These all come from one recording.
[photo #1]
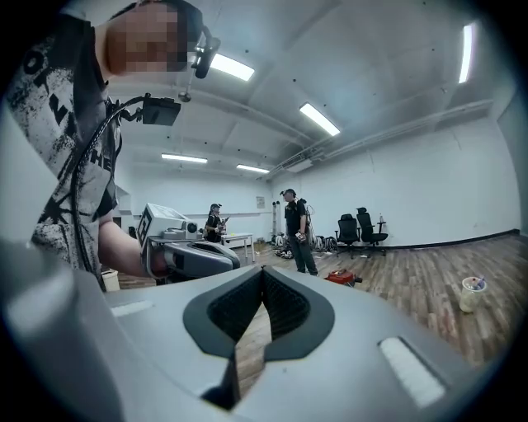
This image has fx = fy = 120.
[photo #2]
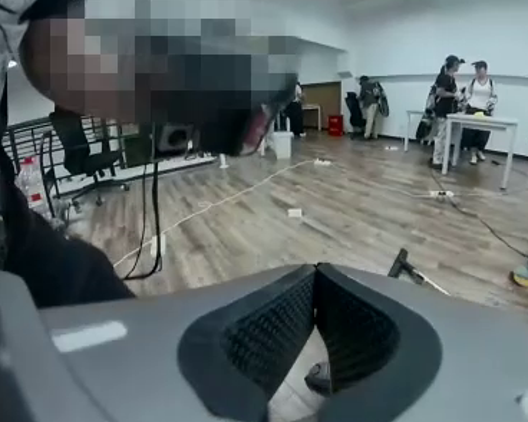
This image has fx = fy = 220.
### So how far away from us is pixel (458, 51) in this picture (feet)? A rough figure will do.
7 feet

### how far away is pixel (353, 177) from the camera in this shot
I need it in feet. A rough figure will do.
8 feet

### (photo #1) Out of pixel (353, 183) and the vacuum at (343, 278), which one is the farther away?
pixel (353, 183)

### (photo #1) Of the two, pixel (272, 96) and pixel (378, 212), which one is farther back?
pixel (378, 212)

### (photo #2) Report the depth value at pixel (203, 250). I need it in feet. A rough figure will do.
5 feet

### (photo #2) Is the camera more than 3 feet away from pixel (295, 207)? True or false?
true

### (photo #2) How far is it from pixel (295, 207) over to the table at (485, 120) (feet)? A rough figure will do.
7 feet

